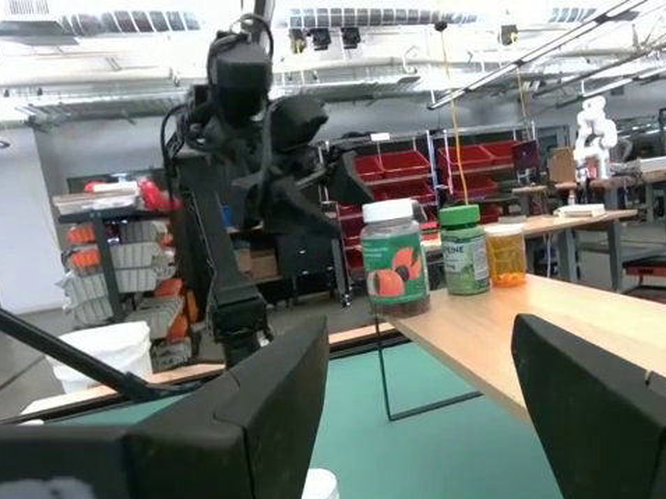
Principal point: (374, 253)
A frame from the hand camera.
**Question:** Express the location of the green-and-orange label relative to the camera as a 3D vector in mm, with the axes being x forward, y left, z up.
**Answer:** [461, -18, -4]

